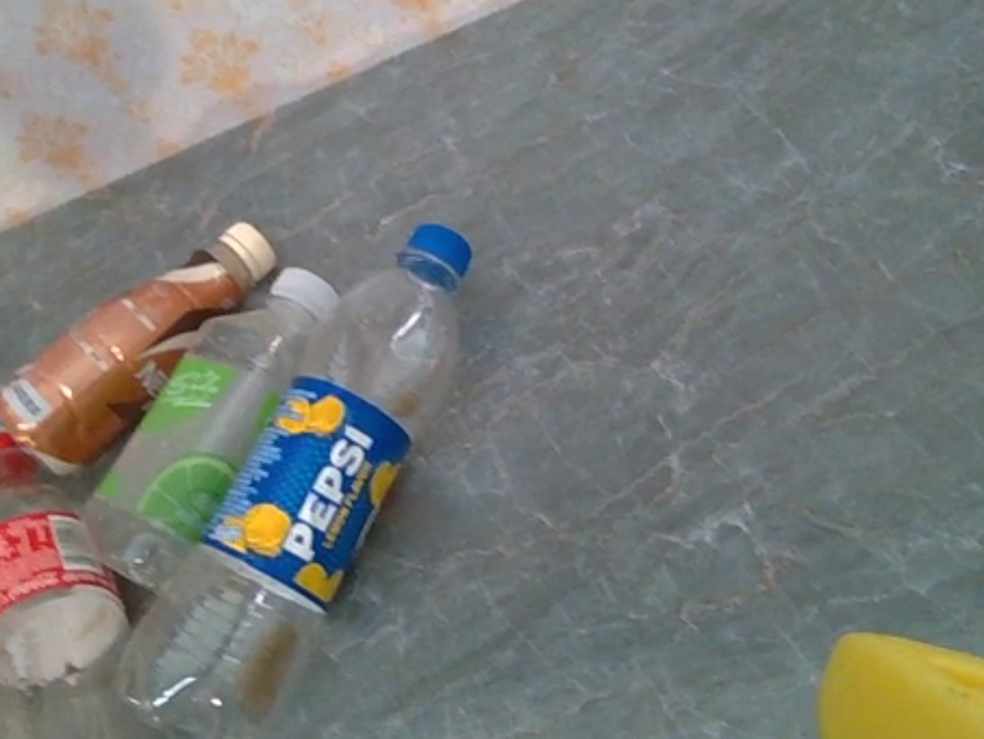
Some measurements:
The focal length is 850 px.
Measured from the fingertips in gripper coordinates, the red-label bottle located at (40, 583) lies 0.146 m to the left, 0.164 m down and 0.203 m forward.
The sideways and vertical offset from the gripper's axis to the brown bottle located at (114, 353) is 0.140 m to the left and 0.112 m down.
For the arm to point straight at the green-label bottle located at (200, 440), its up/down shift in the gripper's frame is 0.115 m down.
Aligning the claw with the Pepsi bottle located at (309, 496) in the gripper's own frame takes 0.032 m to the left and 0.115 m down.
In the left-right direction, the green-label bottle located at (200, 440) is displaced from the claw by 0.081 m to the left.
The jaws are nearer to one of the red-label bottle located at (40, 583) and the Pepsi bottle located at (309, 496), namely the Pepsi bottle.
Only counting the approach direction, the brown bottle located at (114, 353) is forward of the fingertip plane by 0.313 m.
